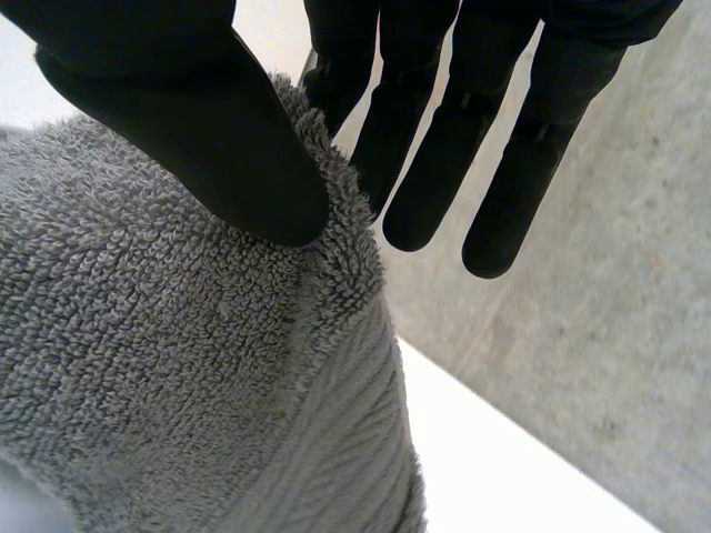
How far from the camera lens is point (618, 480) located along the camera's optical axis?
56.5cm

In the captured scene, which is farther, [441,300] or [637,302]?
[441,300]

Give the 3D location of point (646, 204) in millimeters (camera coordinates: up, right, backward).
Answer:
(74, 377, -556)

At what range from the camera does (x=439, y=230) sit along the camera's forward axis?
72.5 cm

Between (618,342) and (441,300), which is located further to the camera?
(441,300)

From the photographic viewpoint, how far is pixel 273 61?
84.6 centimetres

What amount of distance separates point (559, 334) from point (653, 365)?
11.4 cm

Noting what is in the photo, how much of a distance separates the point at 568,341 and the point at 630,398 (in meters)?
0.10

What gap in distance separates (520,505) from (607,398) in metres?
0.21

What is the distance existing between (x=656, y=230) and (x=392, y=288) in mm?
397

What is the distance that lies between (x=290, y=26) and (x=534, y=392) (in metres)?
0.78

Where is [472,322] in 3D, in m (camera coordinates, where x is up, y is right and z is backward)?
(-0.094, 0.190, -0.688)

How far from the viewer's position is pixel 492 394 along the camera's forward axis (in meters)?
0.67

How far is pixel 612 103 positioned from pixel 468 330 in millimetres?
377

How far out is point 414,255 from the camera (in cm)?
75.2

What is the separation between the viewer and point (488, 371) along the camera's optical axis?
67.2 cm

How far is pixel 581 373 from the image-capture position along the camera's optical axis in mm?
595

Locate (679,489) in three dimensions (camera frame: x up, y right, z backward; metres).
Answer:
(-0.276, 0.399, -0.528)

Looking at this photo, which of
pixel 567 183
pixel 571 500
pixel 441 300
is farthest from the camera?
pixel 441 300

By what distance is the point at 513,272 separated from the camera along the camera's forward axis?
25.69 inches

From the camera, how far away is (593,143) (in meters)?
0.59

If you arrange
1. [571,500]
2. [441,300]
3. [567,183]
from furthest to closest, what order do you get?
[441,300]
[567,183]
[571,500]

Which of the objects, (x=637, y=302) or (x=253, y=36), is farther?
(x=253, y=36)
